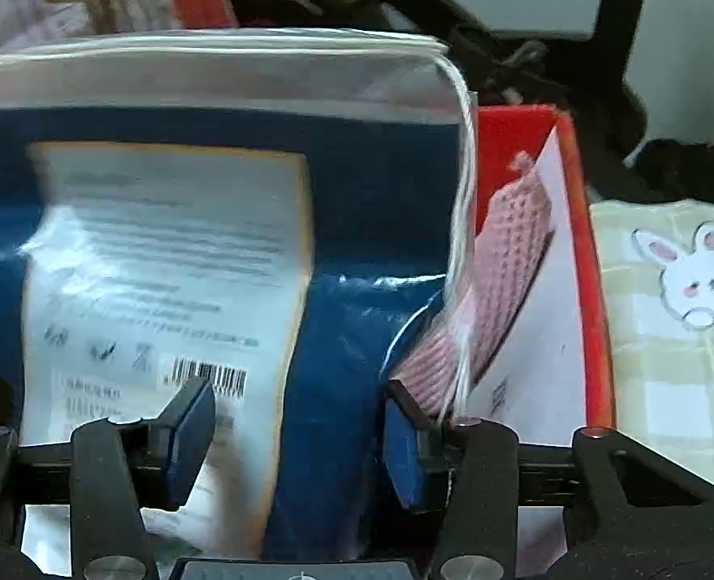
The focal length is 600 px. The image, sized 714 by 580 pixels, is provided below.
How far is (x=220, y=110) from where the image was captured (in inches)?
5.66

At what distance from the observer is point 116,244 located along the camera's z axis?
0.15 metres

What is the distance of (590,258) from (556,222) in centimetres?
3.5

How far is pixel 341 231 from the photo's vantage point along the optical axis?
0.14 meters

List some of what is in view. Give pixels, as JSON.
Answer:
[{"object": "pack", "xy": [193, 252]}, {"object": "white ear-loop string", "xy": [459, 252]}]

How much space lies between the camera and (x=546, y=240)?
0.678 feet

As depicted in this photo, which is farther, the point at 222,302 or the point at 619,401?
the point at 619,401

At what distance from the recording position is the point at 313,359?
0.14 meters

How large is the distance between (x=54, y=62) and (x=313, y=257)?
0.09 metres

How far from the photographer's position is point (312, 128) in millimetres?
134

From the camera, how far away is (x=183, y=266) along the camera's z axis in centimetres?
15.0

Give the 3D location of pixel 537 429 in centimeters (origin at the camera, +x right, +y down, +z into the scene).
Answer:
(5.2, 4.0, 16.5)

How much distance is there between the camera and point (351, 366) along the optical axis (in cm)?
13.9

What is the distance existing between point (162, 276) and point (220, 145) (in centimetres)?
3.7

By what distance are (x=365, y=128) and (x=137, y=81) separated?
2.54 inches

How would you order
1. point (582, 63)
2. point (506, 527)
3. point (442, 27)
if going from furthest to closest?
point (442, 27) → point (582, 63) → point (506, 527)

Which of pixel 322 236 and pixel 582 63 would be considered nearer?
pixel 322 236

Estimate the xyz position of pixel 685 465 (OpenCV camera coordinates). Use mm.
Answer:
(151, 81, 240)
